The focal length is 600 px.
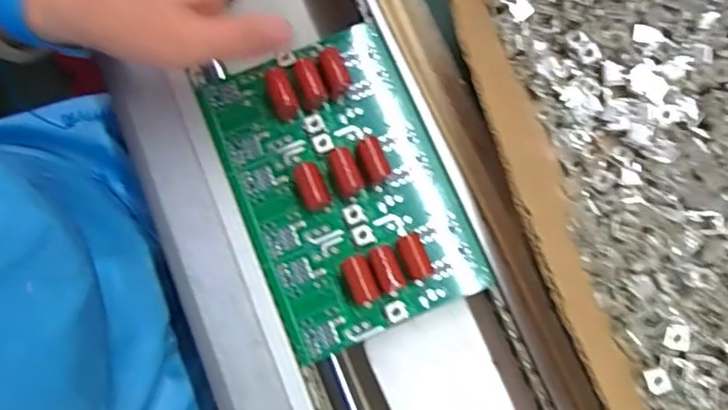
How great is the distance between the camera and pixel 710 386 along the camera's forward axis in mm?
286

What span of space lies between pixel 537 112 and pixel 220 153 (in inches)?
7.59

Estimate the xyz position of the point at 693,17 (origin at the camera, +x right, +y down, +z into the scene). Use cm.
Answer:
(18.2, -10.4, 33.2)

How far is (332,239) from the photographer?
359mm

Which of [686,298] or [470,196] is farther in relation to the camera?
[470,196]

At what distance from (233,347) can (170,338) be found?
0.546 ft

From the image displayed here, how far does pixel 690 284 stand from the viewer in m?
0.302

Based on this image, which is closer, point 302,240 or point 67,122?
point 302,240

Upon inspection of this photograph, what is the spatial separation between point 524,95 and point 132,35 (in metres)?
0.214

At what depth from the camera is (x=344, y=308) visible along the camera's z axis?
0.350 metres

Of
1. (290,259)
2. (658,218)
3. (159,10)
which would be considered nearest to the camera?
(159,10)

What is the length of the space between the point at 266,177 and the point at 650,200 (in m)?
0.221

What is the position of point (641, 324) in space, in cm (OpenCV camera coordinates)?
(14.0, 6.1, 30.3)

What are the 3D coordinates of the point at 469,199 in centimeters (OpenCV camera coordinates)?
(6.4, -0.3, 36.1)

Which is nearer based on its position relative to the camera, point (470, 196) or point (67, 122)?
point (470, 196)

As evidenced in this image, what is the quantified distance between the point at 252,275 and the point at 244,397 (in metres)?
0.067

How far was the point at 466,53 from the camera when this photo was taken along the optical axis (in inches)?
12.46

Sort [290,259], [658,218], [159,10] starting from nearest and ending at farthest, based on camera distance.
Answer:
1. [159,10]
2. [658,218]
3. [290,259]

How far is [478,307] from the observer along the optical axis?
0.383m

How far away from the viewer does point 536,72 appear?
1.151 feet

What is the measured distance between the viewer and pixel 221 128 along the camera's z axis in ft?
1.236

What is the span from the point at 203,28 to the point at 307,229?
0.425 ft

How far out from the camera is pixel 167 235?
35.1 cm
